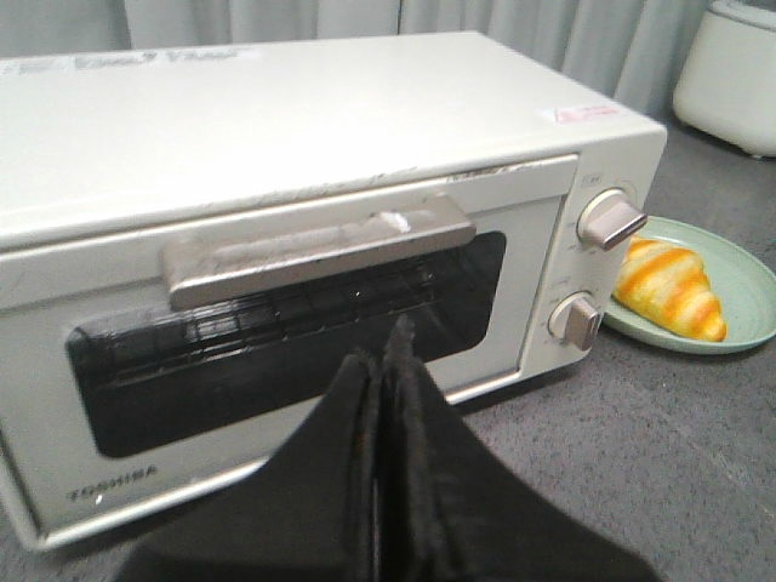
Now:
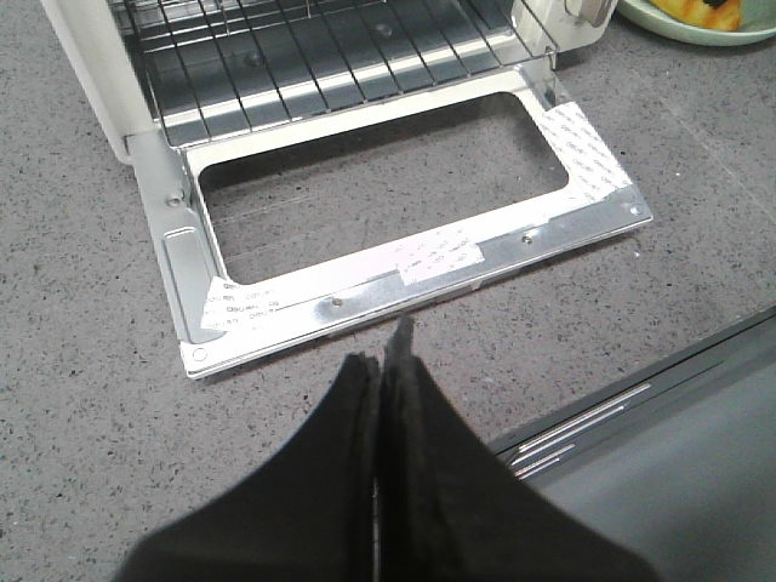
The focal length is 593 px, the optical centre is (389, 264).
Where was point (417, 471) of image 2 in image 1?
on the gripper
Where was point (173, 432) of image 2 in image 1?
out of view
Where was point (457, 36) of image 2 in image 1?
[438, 358]
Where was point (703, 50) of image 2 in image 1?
[695, 358]
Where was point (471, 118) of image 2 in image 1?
hidden
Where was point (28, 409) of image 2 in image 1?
out of view
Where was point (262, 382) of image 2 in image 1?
out of view
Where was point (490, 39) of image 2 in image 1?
[473, 360]
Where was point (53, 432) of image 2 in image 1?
out of view
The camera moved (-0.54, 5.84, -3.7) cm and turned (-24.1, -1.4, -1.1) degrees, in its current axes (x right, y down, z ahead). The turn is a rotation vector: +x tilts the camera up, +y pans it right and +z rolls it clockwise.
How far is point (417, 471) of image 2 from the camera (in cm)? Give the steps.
Match in image 1: it moves with the camera, so can't triangulate
Estimated depth ≈ 7.9 cm
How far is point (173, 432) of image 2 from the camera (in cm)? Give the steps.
Match in image 1: out of view, so can't triangulate
Estimated depth ≈ 31.5 cm
